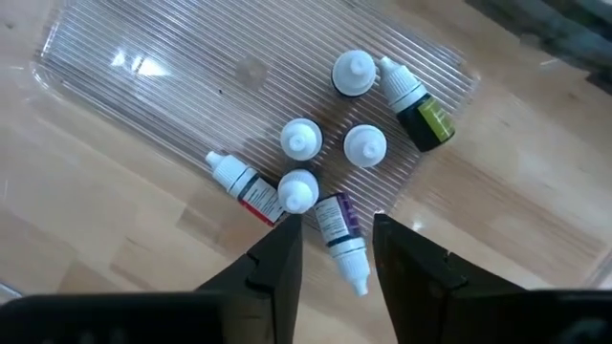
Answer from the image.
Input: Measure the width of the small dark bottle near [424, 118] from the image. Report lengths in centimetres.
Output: Just about 1.7 cm.
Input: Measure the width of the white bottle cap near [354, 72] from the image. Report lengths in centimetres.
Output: Just about 1.8 cm.
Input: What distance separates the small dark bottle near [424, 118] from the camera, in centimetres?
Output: Its depth is about 14.0 cm.
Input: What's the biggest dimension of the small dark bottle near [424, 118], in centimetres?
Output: About 4.8 cm, I think.
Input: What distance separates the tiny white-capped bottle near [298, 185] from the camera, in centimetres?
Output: Maybe 13.7 cm.
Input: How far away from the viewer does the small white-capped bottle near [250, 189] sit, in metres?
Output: Approximately 0.150 m.
